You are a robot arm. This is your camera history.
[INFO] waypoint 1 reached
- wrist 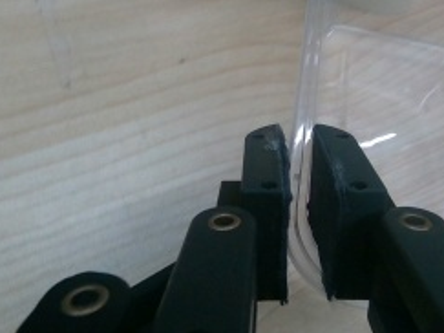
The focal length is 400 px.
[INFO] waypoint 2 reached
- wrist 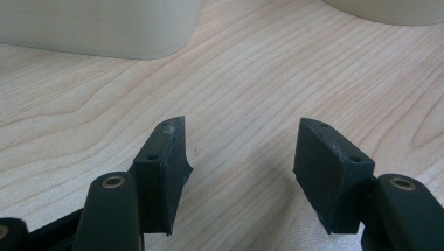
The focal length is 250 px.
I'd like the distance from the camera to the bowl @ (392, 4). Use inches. 6 inches.
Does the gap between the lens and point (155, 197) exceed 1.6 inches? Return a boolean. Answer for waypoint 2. True
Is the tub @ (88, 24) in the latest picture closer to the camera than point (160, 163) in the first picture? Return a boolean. True
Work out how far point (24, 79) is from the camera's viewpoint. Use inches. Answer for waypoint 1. 8 inches.
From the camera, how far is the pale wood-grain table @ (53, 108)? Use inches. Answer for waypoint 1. 7 inches.
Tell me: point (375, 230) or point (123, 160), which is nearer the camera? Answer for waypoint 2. Point (375, 230).
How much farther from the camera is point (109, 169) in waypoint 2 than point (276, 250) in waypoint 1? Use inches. 1 inch.
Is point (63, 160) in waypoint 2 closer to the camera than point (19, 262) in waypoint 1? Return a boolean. True
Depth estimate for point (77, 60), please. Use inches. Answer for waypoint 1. 8 inches.
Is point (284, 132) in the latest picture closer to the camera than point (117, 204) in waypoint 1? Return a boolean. True
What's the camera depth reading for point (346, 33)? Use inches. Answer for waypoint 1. 8 inches.
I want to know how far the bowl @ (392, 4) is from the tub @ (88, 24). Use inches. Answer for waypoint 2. 7 inches.
